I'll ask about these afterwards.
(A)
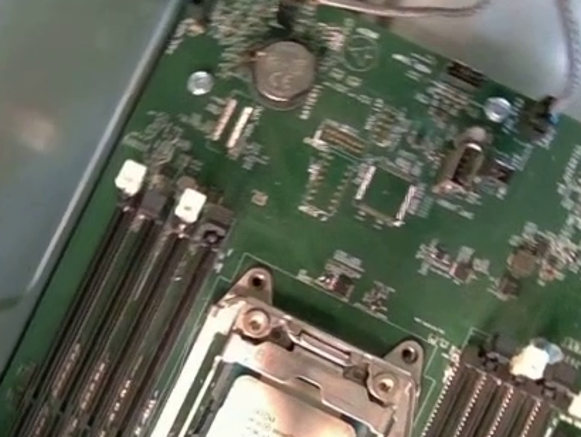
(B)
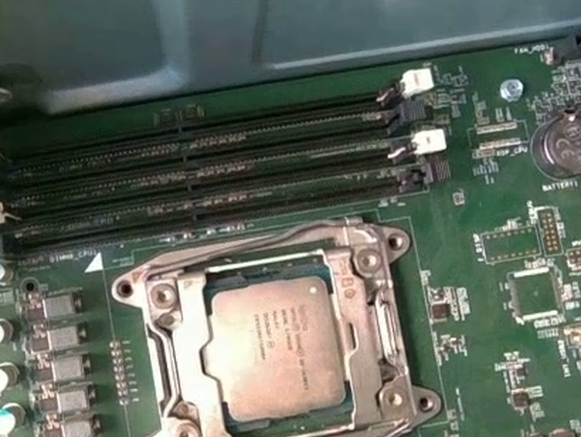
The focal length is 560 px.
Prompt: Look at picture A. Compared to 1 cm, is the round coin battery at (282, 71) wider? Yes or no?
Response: Yes.

